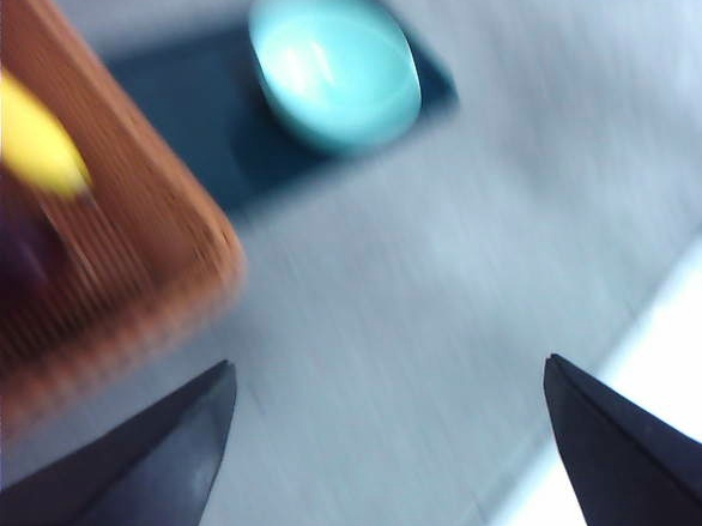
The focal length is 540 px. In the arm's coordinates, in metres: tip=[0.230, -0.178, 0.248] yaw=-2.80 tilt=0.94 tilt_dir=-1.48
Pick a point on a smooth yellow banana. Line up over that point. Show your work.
Smooth yellow banana: pixel (38, 151)
Spot straight below the gripper: (270, 492)
Offset right in the image ~ -0.149 m
Offset up in the image ~ 0.158 m
Image right, in the arm's axes = (cos(yaw), sin(yaw)) = (cos(-2.80), sin(-2.80)) = (-0.942, -0.335)
Image up, in the arm's axes = (-sin(yaw), cos(yaw)) = (0.335, -0.942)
Move = offset right * image right + offset up * image up = -0.149 * (-0.942, -0.335) + 0.158 * (0.335, -0.942) = (0.193, -0.099) m
New position = tip + move = (0.230, -0.178) + (0.193, -0.099) = (0.423, -0.277) m
Distance to move = sqrt(0.193**2 + (-0.099)**2) = 0.217 m
Lined up to begin with (within 0.02 m)? 0.217 >= 0.02, so no
